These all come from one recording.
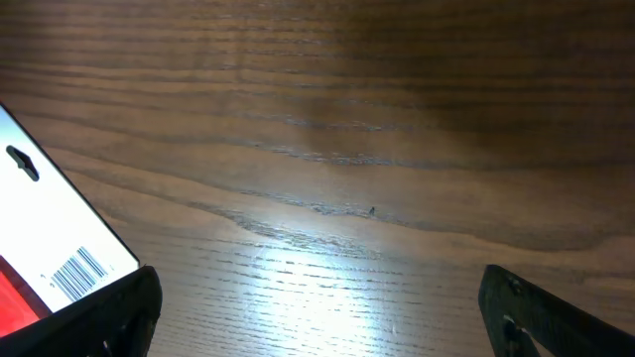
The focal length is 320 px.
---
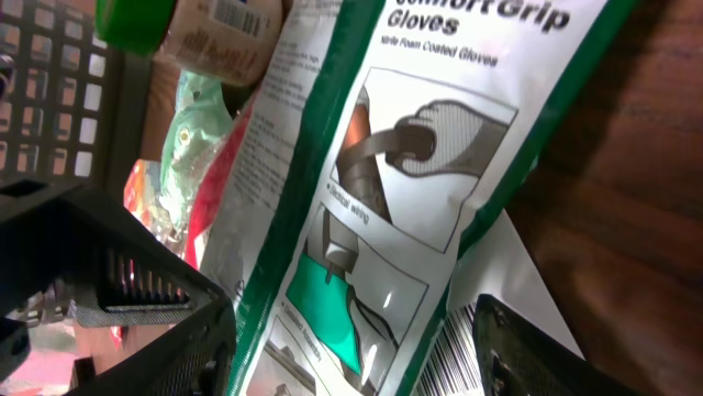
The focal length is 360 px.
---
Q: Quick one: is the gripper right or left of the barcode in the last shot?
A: Right
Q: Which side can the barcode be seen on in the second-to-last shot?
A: Left
